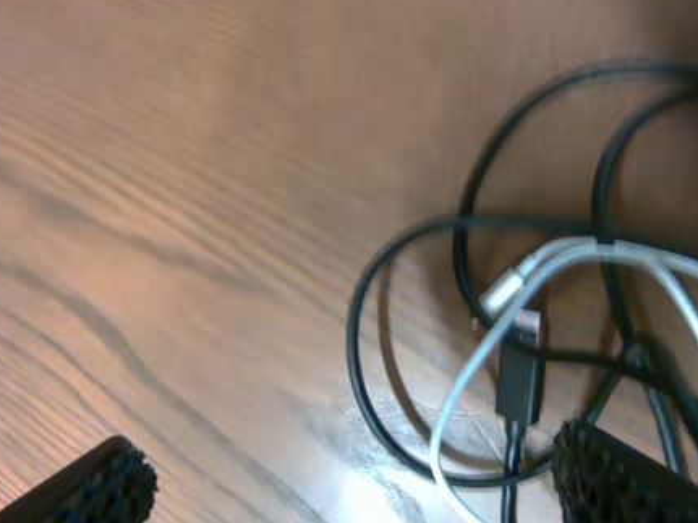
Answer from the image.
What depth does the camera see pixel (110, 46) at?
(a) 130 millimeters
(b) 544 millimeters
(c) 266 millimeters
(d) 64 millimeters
(c)
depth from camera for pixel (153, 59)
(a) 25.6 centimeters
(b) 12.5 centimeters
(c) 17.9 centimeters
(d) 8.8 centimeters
(a)
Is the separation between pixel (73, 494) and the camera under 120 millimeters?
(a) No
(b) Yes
(b)
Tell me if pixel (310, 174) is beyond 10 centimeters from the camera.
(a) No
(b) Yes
(b)
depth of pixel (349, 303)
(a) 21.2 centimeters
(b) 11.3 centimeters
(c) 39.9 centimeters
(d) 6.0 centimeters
(a)
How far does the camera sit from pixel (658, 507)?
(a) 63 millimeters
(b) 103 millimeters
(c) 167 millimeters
(a)
